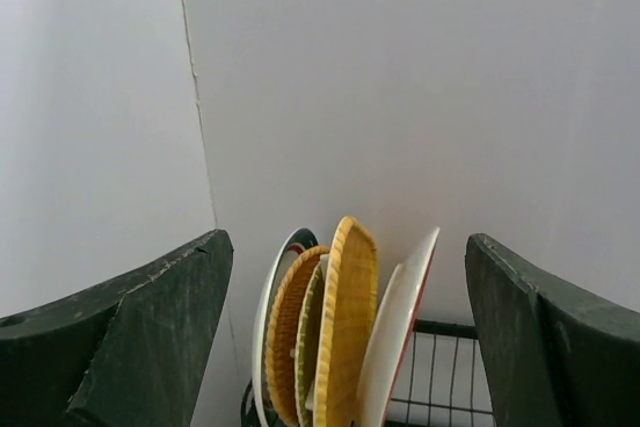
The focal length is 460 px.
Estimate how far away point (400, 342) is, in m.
0.327
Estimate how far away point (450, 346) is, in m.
0.553
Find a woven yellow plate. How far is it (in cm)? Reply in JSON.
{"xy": [290, 297], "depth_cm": 41.1}
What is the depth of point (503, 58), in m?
0.419
